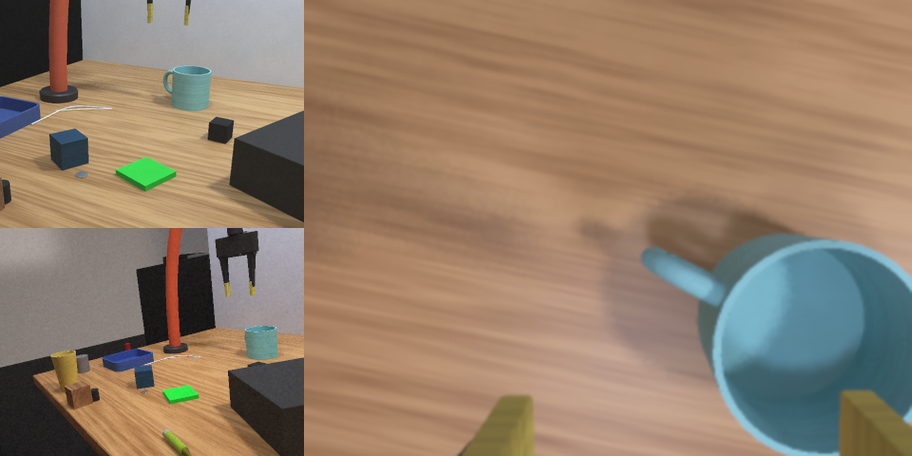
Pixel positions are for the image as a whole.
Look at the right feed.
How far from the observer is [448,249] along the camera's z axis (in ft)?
1.15

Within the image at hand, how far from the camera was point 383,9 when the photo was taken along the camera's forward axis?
13.73 inches

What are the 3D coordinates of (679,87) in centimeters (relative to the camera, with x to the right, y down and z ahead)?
(3.6, -7.1, 34.1)

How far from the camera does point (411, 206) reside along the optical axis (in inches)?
13.78

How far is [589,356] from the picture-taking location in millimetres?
346

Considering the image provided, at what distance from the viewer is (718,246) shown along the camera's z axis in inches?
13.44

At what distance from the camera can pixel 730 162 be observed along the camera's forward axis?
34.0cm

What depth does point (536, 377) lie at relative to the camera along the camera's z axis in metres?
0.35

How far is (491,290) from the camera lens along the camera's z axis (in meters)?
0.35

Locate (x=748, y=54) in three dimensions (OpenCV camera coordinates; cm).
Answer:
(7.0, -8.7, 33.9)

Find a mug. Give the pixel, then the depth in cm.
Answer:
[808, 335], 33.6 cm
